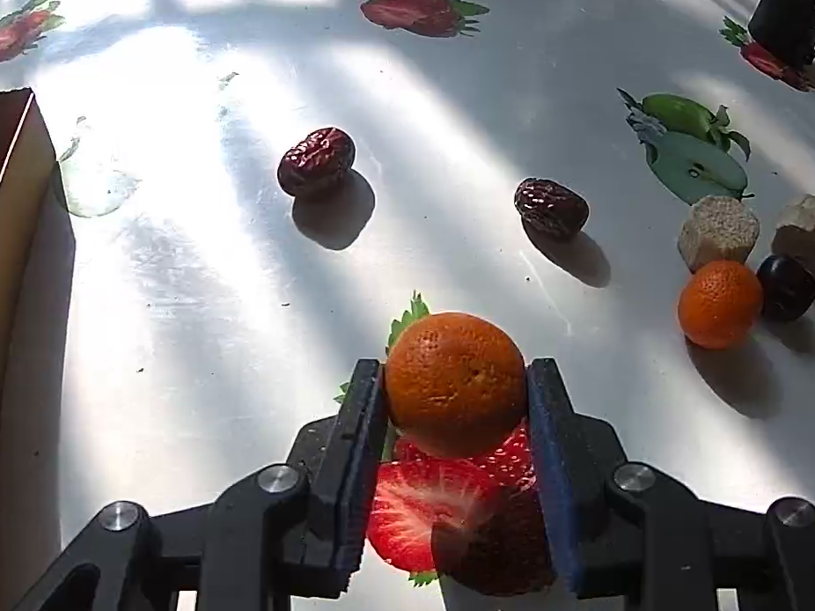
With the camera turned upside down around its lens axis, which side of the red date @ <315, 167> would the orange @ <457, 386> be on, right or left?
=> Left
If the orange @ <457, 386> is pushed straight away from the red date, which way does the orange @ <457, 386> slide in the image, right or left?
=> Right
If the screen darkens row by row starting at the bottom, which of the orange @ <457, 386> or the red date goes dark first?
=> The orange
